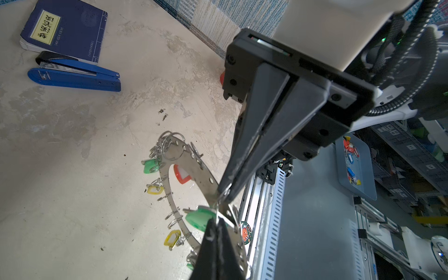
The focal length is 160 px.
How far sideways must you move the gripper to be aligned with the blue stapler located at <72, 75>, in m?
left 0.294 metres
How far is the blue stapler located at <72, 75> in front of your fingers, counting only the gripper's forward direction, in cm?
29.0 centimetres
